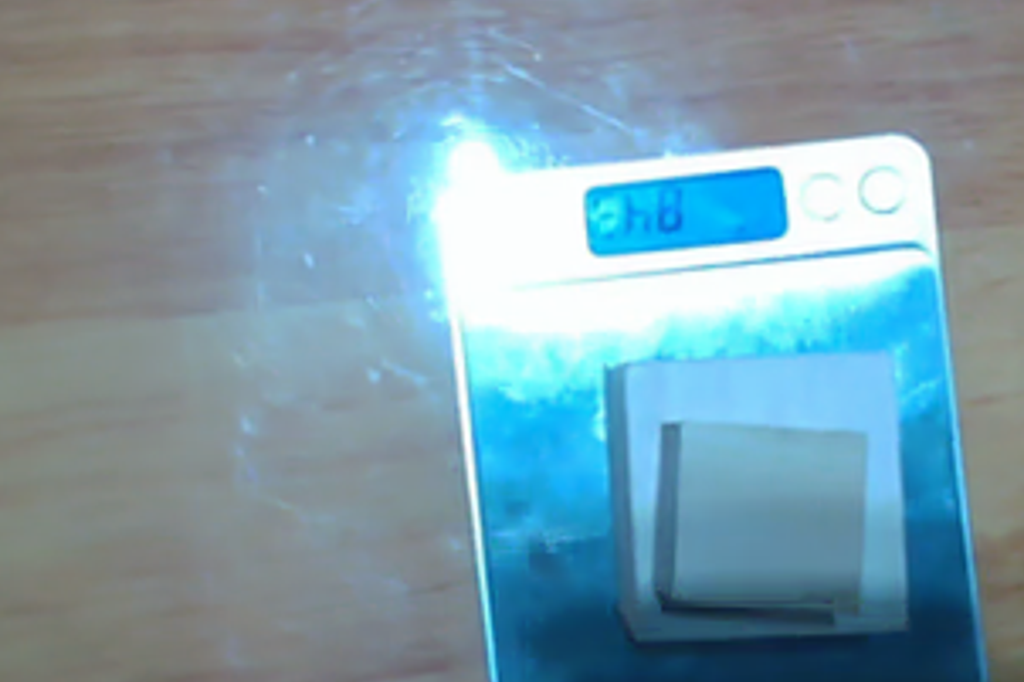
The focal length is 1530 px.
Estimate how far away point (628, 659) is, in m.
0.326
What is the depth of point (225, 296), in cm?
33.8
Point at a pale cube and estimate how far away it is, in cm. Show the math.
Location: (761, 490)
Edges: (661, 513), (864, 525)
Size in pixels = √((864 − 661)² + (525 − 513)²) = 203 px
Actual size ≈ 3.3 cm
Depth = focal length × actual size ÷ size in pixels = 1530 × 3.3 ÷ 203 = 24.9 cm
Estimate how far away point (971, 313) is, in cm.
33.8
